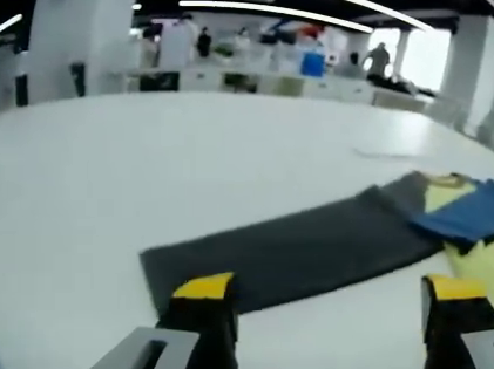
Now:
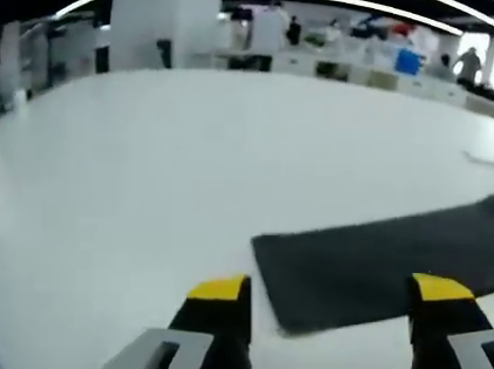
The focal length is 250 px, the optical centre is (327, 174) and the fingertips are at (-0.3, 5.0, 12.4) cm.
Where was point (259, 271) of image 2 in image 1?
[146, 280]
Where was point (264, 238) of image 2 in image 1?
[151, 251]
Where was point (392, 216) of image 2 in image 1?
[274, 216]
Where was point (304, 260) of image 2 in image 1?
[183, 267]
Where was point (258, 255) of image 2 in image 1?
[146, 267]
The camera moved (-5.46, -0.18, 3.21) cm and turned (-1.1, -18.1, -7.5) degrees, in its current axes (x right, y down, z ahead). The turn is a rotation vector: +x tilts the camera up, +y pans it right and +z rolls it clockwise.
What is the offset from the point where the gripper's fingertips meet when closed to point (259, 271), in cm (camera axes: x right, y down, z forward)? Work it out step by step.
Match in image 1: (146, 280)
Lens distortion: too large to triangulate
Depth ≈ 16.9 cm
Right of the camera ≈ -5.0 cm
Down from the camera ≈ 7.1 cm
Offset = (right, down, depth) - fingertips = (-5.0, 7.1, 16.9) - (-0.3, 5.0, 12.4) = (-4.7, 2.1, 4.5) cm
Between the fingers? no
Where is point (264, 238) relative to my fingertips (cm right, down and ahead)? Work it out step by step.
Match in image 1: (151, 251)
Lens distortion: too large to triangulate
Depth ≈ 19.9 cm
Right of the camera ≈ -5.2 cm
Down from the camera ≈ 5.3 cm
Offset = (right, down, depth) - fingertips = (-5.2, 5.3, 19.9) - (-0.3, 5.0, 12.4) = (-4.9, 0.3, 7.5) cm
Between the fingers? no
